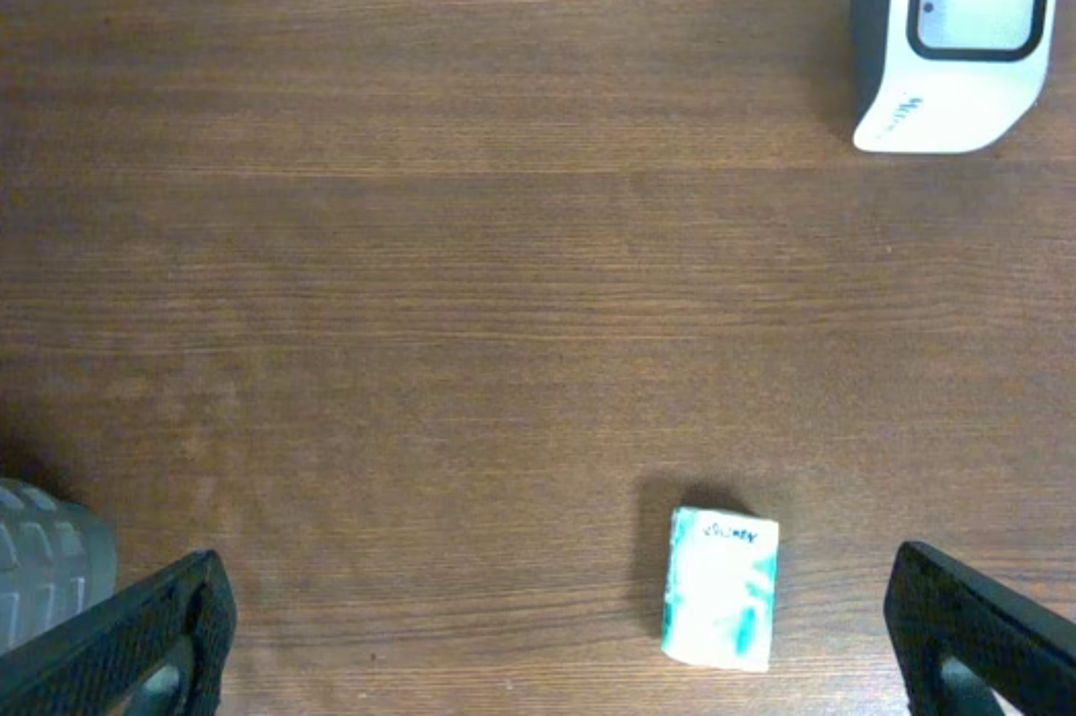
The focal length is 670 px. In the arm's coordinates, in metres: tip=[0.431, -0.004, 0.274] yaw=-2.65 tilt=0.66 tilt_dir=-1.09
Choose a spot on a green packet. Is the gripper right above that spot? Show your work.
Green packet: pixel (723, 542)
Going straight down, the gripper lands at: (555, 512)
Offset right in the picture ≈ 0.087 m
Offset up in the picture ≈ -0.013 m
Picture right, in the arm's axes = (cos(yaw), sin(yaw)) = (cos(-2.65), sin(-2.65)) = (-0.882, -0.472)
Picture up, in the arm's axes = (-sin(yaw), cos(yaw)) = (0.472, -0.882)
Move = offset right * picture right + offset up * picture up = 0.087 * (-0.882, -0.472) + (-0.013) * (0.472, -0.882) = (-0.083, -0.030) m
New position = tip + move = (0.431, -0.004) + (-0.083, -0.030) = (0.348, -0.034) m
Length of the move = sqrt((-0.083)^2 + (-0.030)^2) = 0.088 m
Lined up (within 0.02 m)? 0.088 >= 0.02, so no
